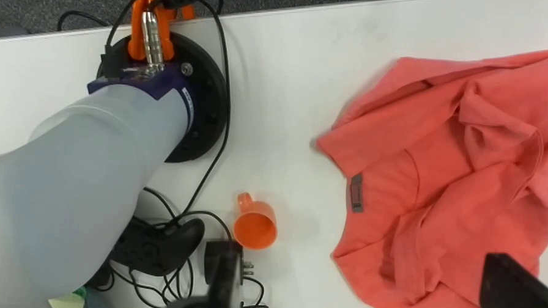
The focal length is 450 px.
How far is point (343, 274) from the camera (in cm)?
64.4
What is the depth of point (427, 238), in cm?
55.0
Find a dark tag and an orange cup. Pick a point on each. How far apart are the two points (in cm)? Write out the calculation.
Dark tag: at (355, 189), depth: about 57.8 cm
Orange cup: at (254, 225), depth: about 60.2 cm
Gap across the image: about 13.9 cm
Depth gap = 60.2 - 57.8 = 2.4 cm
Straight-line distance = sqrt(gap across the image^2 + depth gap^2) = sqrt(13.9^2 + 2.4^2) = 14.1 cm
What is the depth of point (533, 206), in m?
0.539
